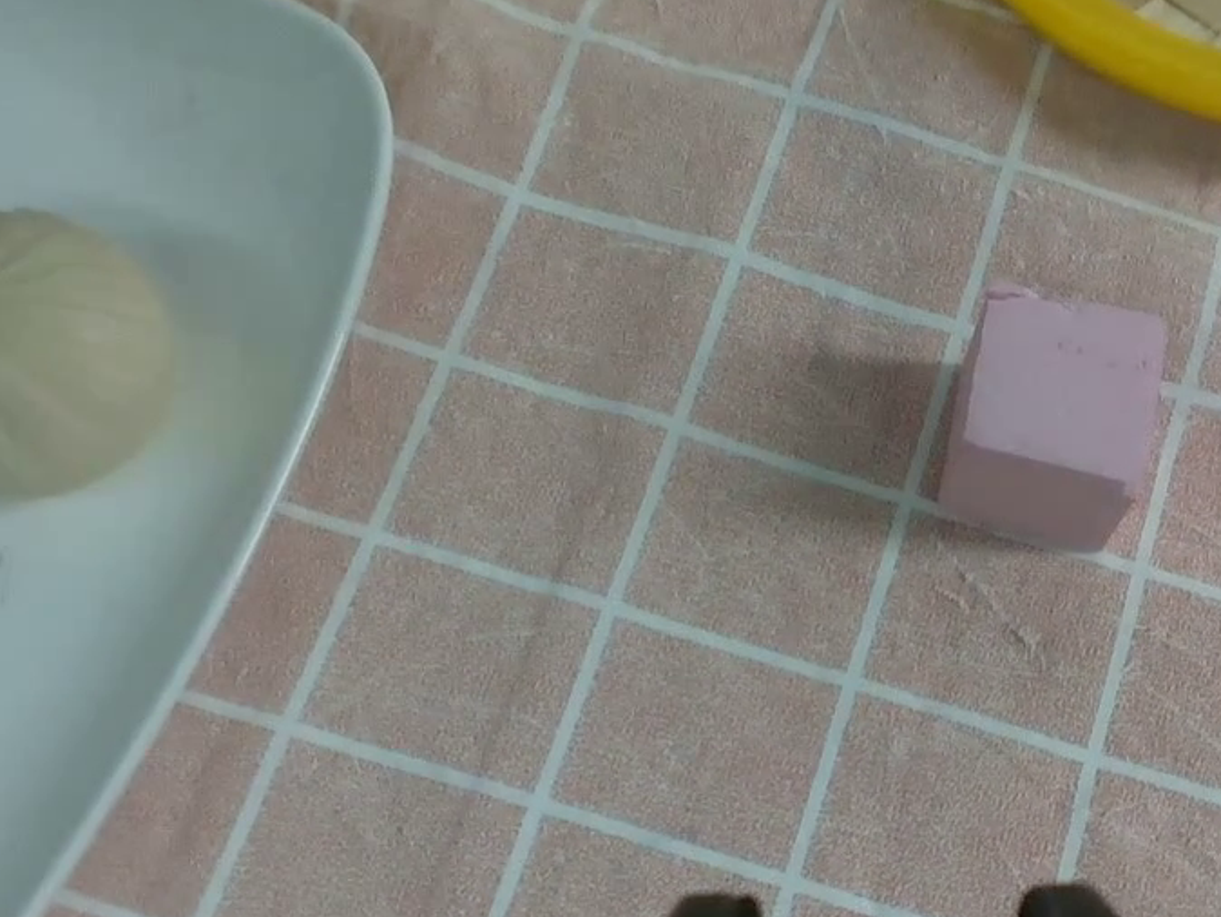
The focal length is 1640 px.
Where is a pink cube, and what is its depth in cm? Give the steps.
Pixel: (1060, 372)
Opposite edges: (1032, 540), (1077, 305)
Span in the image = √((1077 − 1032)² + (540 − 305)²) = 239 px
Actual span ≈ 4.5 cm
Distance from the camera = focal length × actual span ÷ span in the image = 1640 × 4.5 ÷ 239 = 30.9 cm
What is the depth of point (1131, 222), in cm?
34.8
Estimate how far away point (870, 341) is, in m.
0.336
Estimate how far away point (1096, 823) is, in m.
0.305
